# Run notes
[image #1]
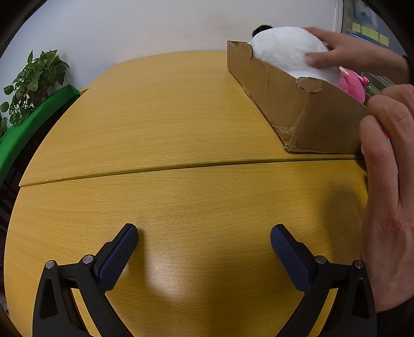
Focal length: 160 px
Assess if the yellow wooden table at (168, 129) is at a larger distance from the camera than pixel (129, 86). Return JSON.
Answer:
{"answer": false}
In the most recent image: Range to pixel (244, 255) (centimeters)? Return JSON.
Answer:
{"answer_cm": 10.7}
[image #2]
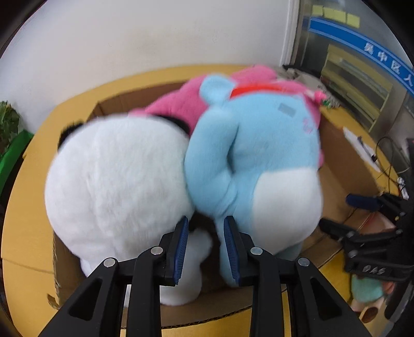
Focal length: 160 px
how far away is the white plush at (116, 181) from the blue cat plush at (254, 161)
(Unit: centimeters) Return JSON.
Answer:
{"answer_cm": 10.4}
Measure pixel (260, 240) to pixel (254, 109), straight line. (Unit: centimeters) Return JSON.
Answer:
{"answer_cm": 10.7}
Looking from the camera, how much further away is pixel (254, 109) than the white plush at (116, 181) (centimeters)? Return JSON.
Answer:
{"answer_cm": 2.8}
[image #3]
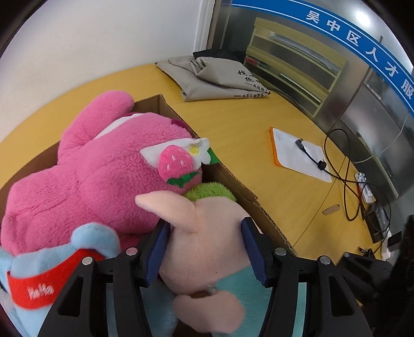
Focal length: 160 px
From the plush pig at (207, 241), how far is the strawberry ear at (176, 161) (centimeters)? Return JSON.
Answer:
{"answer_cm": 5.9}
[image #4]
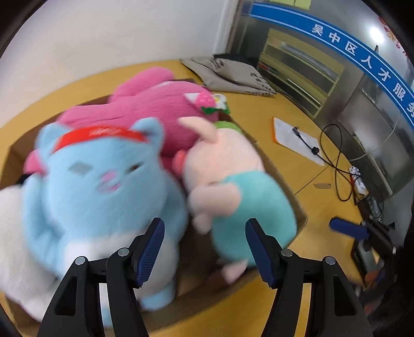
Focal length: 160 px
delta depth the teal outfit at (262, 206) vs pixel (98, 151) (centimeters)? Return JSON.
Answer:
{"answer_cm": 4.3}
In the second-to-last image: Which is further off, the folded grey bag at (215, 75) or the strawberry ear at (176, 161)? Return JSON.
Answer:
{"answer": "folded grey bag"}
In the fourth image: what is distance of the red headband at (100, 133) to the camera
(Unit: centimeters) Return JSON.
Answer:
{"answer_cm": 10.3}
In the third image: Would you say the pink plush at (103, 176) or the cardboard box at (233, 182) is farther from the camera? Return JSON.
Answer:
{"answer": "cardboard box"}
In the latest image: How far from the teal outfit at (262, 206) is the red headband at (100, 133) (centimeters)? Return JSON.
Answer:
{"answer_cm": 15.5}
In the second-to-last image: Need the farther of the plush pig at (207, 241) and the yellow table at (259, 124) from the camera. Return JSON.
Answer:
{"answer": "yellow table"}
